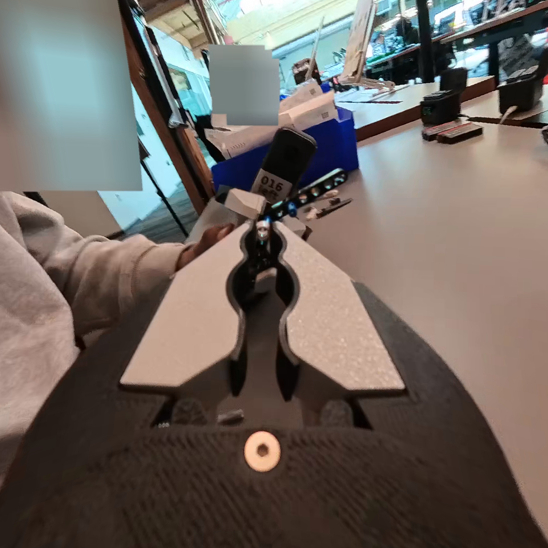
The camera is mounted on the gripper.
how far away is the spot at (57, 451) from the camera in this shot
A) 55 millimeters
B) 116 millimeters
A

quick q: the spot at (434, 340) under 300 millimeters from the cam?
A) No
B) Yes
B

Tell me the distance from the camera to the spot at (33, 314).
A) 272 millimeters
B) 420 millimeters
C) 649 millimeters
A

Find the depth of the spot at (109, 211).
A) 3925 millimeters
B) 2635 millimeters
A

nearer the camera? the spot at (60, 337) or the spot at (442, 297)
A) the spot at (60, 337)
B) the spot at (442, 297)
B

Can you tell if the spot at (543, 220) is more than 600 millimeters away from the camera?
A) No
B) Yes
A

